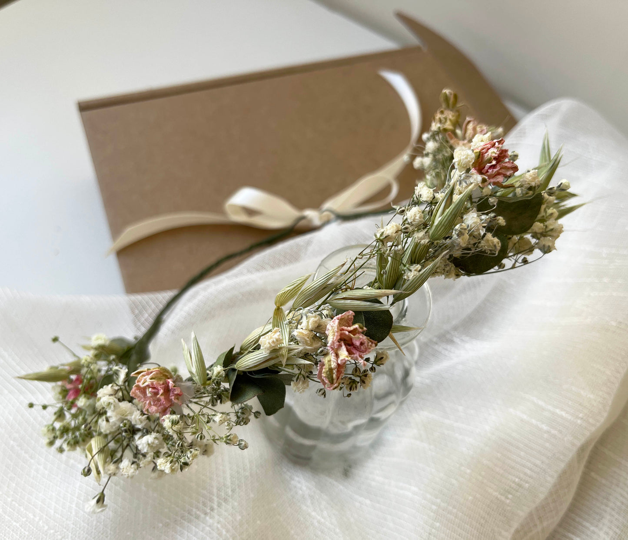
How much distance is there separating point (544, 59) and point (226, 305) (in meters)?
0.59

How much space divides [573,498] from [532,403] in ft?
0.33

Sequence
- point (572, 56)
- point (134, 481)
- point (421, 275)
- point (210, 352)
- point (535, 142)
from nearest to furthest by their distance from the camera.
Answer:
1. point (421, 275)
2. point (134, 481)
3. point (210, 352)
4. point (535, 142)
5. point (572, 56)

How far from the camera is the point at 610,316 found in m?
0.41

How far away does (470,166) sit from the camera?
0.28 metres

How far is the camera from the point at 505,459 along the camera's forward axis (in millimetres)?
375

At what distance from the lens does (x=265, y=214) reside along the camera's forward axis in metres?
0.60

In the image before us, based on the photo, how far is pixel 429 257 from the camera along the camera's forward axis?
29cm

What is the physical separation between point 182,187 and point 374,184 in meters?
0.22

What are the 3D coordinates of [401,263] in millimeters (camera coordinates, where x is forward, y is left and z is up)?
(283, -45, 4)

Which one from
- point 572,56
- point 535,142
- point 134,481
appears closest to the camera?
point 134,481

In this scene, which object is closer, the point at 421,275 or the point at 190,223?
the point at 421,275

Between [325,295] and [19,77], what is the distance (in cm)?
62

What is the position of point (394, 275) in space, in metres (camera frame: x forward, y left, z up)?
(0.28, -0.04, 0.00)

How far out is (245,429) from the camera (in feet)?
1.32

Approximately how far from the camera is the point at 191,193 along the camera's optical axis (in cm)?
61

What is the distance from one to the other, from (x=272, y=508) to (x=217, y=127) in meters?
0.43

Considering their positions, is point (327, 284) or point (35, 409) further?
point (35, 409)

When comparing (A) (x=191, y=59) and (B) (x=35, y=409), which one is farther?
(A) (x=191, y=59)

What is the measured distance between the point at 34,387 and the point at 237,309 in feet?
0.51

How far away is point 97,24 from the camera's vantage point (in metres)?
0.77

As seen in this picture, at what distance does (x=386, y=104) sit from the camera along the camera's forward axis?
0.70 metres

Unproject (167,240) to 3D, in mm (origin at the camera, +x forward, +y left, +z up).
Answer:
(578, 155, 32)
